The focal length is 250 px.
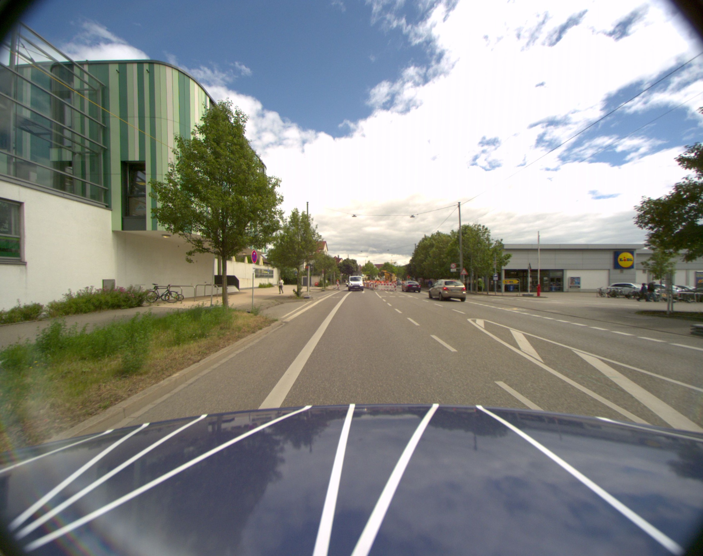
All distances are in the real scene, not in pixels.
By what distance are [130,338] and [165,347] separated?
1437 mm

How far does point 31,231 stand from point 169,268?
253 inches

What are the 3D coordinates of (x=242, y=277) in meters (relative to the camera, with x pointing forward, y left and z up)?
(31.95, 14.28, 0.41)

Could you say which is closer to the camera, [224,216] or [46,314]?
[224,216]

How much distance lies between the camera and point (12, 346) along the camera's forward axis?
570cm

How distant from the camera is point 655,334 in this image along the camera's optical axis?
7.68 metres

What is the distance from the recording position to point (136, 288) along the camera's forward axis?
12.3 metres

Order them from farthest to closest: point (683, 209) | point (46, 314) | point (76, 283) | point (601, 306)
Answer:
point (601, 306) > point (683, 209) > point (76, 283) > point (46, 314)

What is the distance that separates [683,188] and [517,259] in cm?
2359

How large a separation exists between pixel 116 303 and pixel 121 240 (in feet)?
12.1

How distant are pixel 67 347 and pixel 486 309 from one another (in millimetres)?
15722

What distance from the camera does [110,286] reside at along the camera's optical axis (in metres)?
11.4

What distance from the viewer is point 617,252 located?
115ft

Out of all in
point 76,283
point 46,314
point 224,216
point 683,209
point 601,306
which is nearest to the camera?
point 224,216

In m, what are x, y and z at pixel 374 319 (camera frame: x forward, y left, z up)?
(9.82, -0.85, -1.56)

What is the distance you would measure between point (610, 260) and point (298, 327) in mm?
47151

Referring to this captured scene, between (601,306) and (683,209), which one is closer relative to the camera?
(683,209)

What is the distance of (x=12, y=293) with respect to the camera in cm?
821

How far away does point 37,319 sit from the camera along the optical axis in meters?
7.66

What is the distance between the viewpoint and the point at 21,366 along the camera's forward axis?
3677 mm

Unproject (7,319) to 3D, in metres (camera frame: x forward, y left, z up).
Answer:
(7.09, 9.94, -1.11)

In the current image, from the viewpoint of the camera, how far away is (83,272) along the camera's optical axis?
34.0ft

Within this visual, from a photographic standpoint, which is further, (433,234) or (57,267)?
(433,234)
